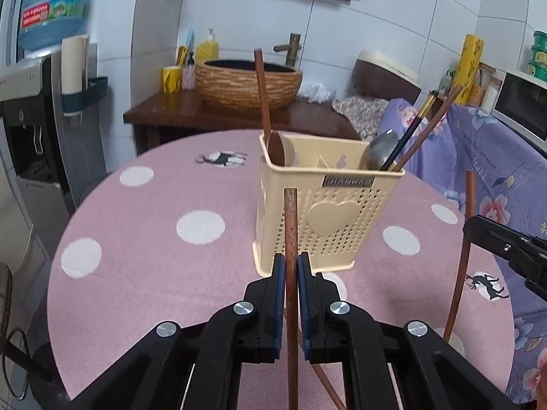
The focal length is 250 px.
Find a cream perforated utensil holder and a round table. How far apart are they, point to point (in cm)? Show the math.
Cream perforated utensil holder: at (324, 217), depth ≈ 24.4 cm
Round table: at (136, 270), depth ≈ 25.3 cm
Offset across the image ≈ 23.2 cm
Depth offset = 25.3 − 24.4 = 0.9 cm
Total distance = √(offset across the image² + depth offset²) = √(23.2² + 0.9²) = 23.2 cm
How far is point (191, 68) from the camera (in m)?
0.873
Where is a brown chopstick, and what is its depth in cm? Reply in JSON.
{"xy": [289, 220], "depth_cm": 12.0}
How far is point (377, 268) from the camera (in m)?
0.329
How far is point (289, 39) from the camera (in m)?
0.956
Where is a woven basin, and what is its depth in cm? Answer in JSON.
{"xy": [246, 86], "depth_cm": 67.7}
